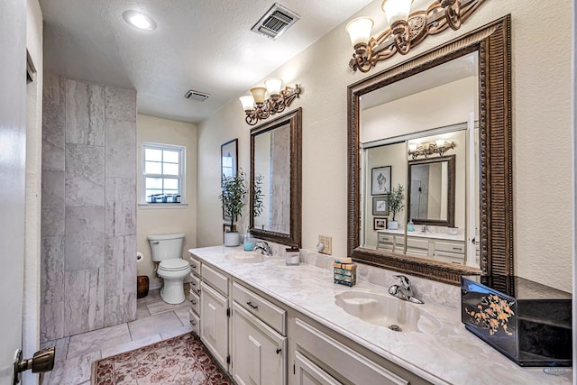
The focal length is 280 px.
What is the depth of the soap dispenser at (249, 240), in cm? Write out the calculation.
Edge pixels: (249, 230), (248, 251)
Physical size ~ 19.5 cm
Apparent size = sqrt((249 - 248)**2 + (251 - 230)**2) = 21 px
Distance from the camera = focal length * physical size / apparent size = 280 * 19.5 / 21 = 260.0 cm
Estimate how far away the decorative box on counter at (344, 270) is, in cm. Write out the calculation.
Edge pixels: (348, 257), (348, 286)
Physical size ~ 16.1 cm
Apparent size = 286 - 257 = 29 px
Distance from the camera = focal length * physical size / apparent size = 280 * 16.1 / 29 = 155.4 cm
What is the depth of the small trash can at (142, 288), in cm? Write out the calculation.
Edge pixels: (143, 275), (143, 297)
Physical size ~ 29.2 cm
Apparent size = 297 - 275 = 22 px
Distance from the camera = focal length * physical size / apparent size = 280 * 29.2 / 22 = 371.6 cm
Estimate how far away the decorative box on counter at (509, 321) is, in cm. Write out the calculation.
Edge pixels: (461, 320), (572, 320)
Physical size ~ 33.0 cm
Apparent size = 572 - 461 = 111 px
Distance from the camera = focal length * physical size / apparent size = 280 * 33.0 / 111 = 83.2 cm
